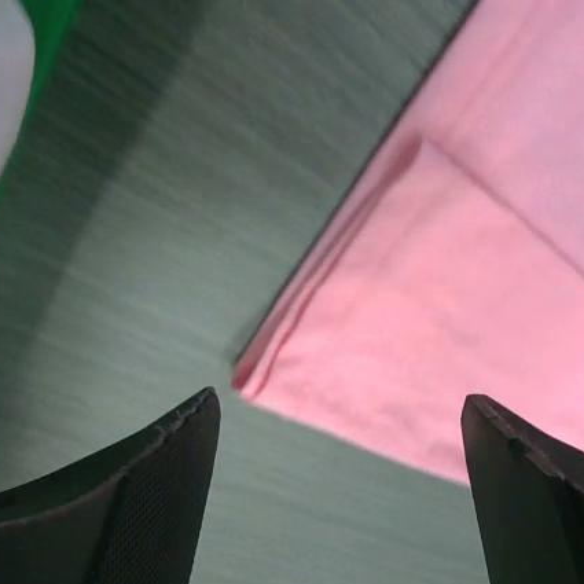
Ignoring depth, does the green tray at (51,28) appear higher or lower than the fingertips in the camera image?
In the camera image, the green tray at (51,28) appears higher than the fingertips.
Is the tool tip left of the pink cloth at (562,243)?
yes
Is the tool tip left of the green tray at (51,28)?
no
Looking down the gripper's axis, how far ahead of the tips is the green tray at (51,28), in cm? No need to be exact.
That'd be 7 cm.
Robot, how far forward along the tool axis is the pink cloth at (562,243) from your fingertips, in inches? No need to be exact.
Still 4 in.
